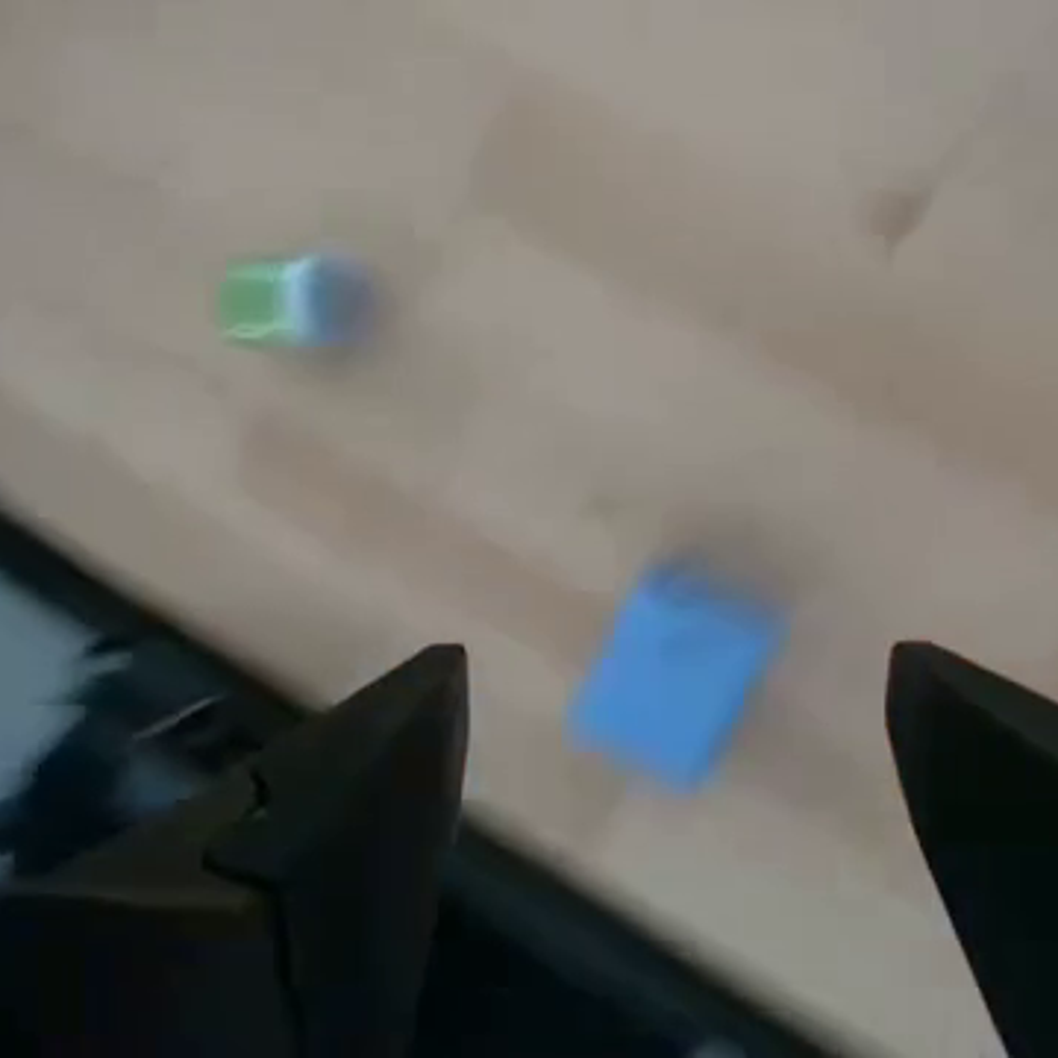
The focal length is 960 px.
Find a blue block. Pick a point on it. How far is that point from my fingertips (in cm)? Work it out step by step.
Where the fingertips would meet: pixel (692, 687), depth ≈ 10.9 cm
Blue block: pixel (692, 648), depth ≈ 27.8 cm
Ahead = object depth - fingertip depth = 27.8 - 10.9 = 16.9 cm
Right of the fingertips ≈ 1.6 cm
Down from the fingertips ≈ 1.7 cm
Total distance = √(ahead² + right² + down²) = √(16.9² + 1.6² + 1.7²) = 17.1 cm
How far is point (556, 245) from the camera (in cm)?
29.7
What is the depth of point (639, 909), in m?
0.33
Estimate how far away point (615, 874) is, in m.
0.33
